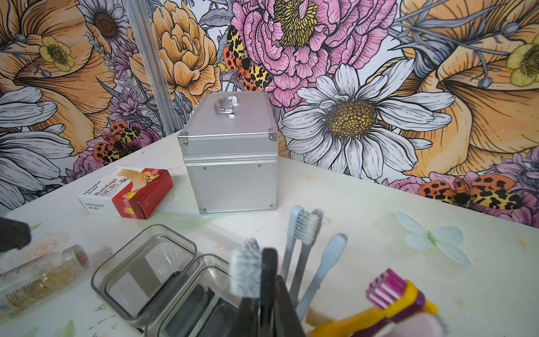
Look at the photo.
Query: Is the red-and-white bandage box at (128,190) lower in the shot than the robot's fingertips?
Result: No.
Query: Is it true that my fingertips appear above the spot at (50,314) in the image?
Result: Yes.
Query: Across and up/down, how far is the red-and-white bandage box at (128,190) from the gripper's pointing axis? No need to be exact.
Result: Left by 27cm, down by 10cm.
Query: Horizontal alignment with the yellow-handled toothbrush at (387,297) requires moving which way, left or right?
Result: Right.
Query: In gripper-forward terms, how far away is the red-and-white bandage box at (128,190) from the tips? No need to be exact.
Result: Around 26cm.
